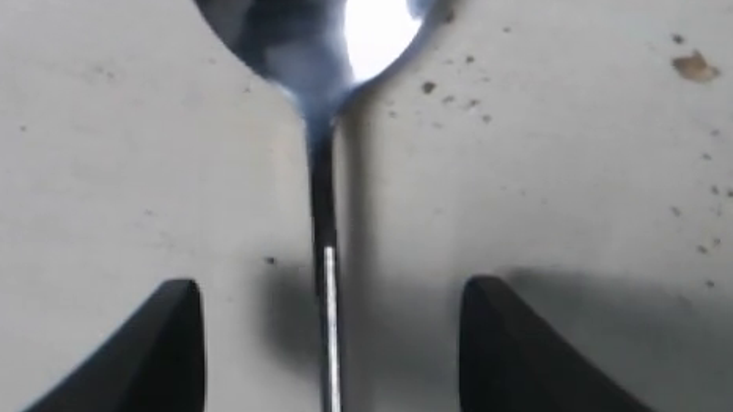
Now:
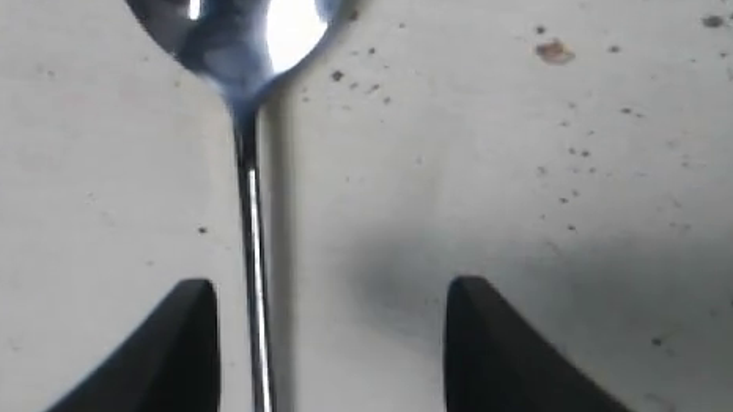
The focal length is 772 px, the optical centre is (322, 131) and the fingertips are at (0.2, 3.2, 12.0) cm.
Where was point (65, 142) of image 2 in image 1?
[122, 151]
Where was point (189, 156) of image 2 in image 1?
[256, 174]
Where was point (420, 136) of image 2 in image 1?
[525, 162]
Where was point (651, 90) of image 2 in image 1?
out of view
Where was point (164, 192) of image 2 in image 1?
[227, 214]
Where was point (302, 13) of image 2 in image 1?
[389, 9]
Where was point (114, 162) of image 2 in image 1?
[173, 177]
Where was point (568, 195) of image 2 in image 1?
[708, 244]
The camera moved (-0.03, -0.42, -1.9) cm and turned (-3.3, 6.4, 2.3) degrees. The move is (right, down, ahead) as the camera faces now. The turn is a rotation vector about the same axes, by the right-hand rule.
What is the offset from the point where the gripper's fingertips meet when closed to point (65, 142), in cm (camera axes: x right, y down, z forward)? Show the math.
Match in image 1: (122, 151)
Lens distortion: small
Without the rotation = (122, 151) rotated by (3.3, -6.4, -2.3) degrees = (27, 116)
Shift in x = 27 - 65 = -38 px
Pixels from centre = 27 - 322 = -295 px
Depth = (focal length * move right - pixels from centre * move ahead) / shift = (772 * (-0.03) - (-295) * (-1.9)) / (-38) = (-23.16 - 560.5) / (-38) = -583.66 / (-38) = 15.4 cm
Right of the camera = (x - centre x) * depth / focal length = (65 - 322) * 15.4 / 772 = -5.1 cm
Down from the camera = (y - centre y) * depth / focal length = (142 - 131) * 15.4 / 772 = 0.2 cm
Offset = (right, down, depth) - fingertips = (-5.1, 0.2, 15.4) - (0.2, 3.2, 12.0) = (-5.3, -3.0, 3.4) cm
Between the fingers? no
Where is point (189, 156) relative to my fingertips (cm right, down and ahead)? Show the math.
Match in image 1: (256, 174)
Lens distortion: small
Without the rotation = (256, 174) rotated by (3.3, -6.4, -2.3) degrees = (169, 134)
Shift in y = 134 - 156 = -22 px
Pixels from centre = 134 - 131 = 3 px
Depth = (focal length * move down - pixels from centre * move ahead) / shift = (772 * (-0.42) - 3 * (-1.9)) / (-22) = (-324.24 - (-5.7)) / (-22) = -318.54 / (-22) = 14.5 cm
Right of the camera = (x - centre x) * depth / focal length = (189 - 322) * 14.5 / 772 = -2.5 cm
Down from the camera = (y - centre y) * depth / focal length = (156 - 131) * 14.5 / 772 = 0.5 cm
Offset = (right, down, depth) - fingertips = (-2.5, 0.5, 14.5) - (0.2, 3.2, 12.0) = (-2.7, -2.7, 2.5) cm
Between the fingers? no
